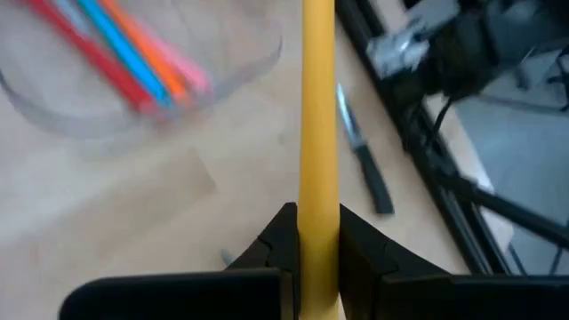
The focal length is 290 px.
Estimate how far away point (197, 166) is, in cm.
27.1
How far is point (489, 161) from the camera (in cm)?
226.9
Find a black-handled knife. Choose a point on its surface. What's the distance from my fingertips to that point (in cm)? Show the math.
Where the fingertips would meet: at (313, 213), depth ~ 11.0 cm
Black-handled knife: at (372, 176), depth ~ 37.0 cm
Forward = object depth - fingertip depth = 37.0 - 11.0 = 26.0 cm
Right of the fingertips ~ 9.9 cm
Down from the fingertips ~ -0.2 cm
Total distance = sqrt(forward**2 + right**2 + down**2) = sqrt(26.0**2 + 9.9**2 + (-0.2)**2) = 27.8 cm
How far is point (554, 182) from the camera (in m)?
2.794
